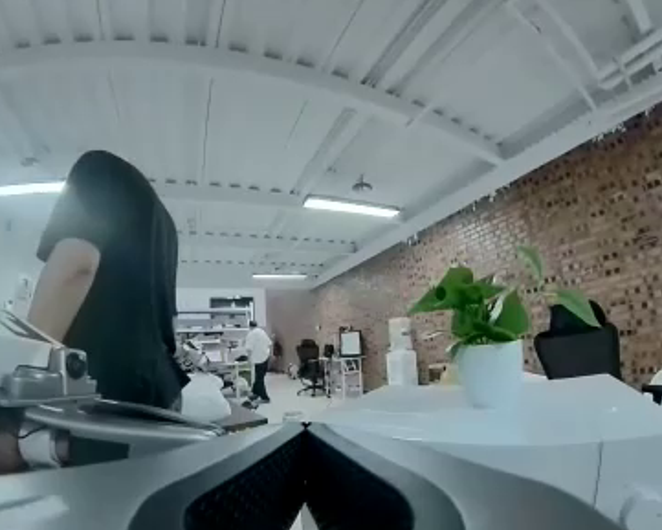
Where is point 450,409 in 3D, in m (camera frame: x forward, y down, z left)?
(0.329, 0.191, -0.164)

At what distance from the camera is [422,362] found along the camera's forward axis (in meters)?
3.544

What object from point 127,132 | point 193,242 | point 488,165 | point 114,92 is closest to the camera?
point 114,92

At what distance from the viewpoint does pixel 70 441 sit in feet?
0.269

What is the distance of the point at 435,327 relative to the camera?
3.444 m

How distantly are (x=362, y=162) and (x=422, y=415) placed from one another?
3.086 meters

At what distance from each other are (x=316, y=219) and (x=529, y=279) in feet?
9.591

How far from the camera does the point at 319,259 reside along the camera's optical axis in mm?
4916

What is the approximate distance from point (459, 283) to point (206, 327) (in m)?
4.839

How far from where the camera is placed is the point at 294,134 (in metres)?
2.550

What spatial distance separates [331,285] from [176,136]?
11.301 ft

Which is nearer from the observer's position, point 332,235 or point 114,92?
point 114,92

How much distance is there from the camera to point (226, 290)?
15.562 ft

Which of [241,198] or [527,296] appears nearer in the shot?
[527,296]

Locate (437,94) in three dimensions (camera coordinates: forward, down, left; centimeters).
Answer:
(207.3, -140.8, -87.4)

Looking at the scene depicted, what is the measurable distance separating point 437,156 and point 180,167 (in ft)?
9.350

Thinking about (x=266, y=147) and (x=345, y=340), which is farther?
(x=345, y=340)

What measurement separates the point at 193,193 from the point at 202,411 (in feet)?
9.007

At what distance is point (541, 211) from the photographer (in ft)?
7.750

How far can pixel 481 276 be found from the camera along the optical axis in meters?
2.951

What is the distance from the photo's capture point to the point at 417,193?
377.1 cm

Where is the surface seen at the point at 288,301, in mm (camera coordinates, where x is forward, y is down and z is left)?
(5066, 677, 783)

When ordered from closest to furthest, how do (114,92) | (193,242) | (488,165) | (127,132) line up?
(114,92) < (127,132) < (488,165) < (193,242)
